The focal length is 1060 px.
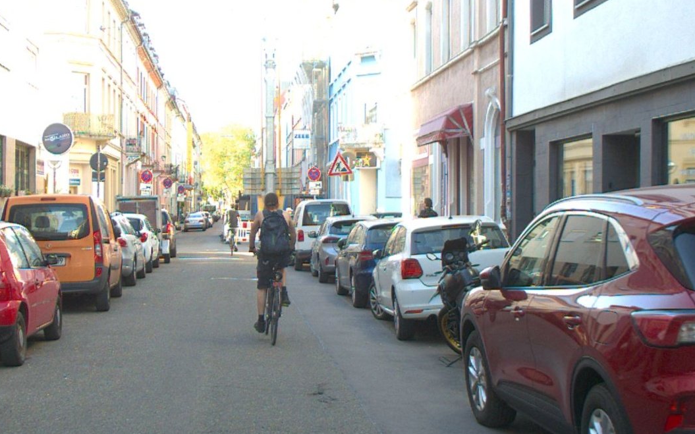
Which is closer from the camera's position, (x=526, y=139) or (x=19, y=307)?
(x=19, y=307)

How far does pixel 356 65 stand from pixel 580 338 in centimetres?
4492

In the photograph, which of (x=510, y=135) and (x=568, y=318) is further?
(x=510, y=135)

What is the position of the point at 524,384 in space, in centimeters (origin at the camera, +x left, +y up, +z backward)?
(-117, -106, -719)

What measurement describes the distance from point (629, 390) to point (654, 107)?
10371mm

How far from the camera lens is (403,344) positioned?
13.2 m

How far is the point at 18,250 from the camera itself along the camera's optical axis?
11266 mm

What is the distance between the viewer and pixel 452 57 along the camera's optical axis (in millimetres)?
28202

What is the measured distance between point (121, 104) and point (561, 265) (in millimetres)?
54334

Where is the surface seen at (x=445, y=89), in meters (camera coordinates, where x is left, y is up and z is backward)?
(-2.65, 3.30, -29.30)

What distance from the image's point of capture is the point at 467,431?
25.8 ft

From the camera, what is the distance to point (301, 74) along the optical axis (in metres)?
62.9

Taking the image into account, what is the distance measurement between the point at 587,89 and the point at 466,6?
986 centimetres

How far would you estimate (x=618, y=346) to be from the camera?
5445mm

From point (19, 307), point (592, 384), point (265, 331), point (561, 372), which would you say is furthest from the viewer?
point (265, 331)

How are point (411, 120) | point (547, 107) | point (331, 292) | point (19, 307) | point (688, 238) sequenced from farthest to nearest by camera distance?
point (411, 120) > point (331, 292) > point (547, 107) > point (19, 307) > point (688, 238)

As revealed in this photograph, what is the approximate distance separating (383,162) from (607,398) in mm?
43772

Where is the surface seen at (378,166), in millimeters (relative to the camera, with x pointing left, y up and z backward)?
(-1396, 2212, -49389)

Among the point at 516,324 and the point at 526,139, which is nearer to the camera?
the point at 516,324

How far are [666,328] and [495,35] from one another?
1904cm

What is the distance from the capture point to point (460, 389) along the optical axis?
9863 millimetres

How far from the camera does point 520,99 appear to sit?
860 inches

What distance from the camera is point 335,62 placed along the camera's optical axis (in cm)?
5908
